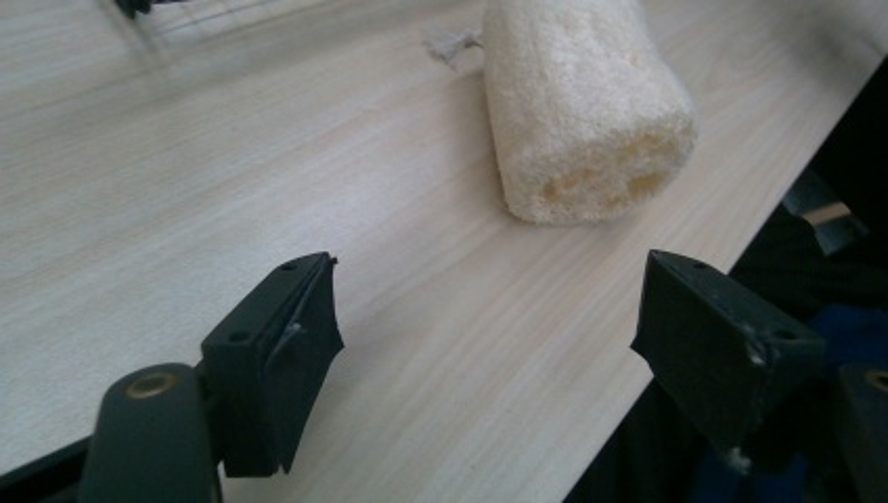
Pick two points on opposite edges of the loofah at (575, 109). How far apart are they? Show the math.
Actual span ≈ 6.5 cm
Edge pixels: (488, 114), (691, 103)
Span in pixels = √((691 - 488)² + (114 - 103)²) = 203 px
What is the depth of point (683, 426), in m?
0.236
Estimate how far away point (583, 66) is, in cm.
13.6
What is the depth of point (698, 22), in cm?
28.5
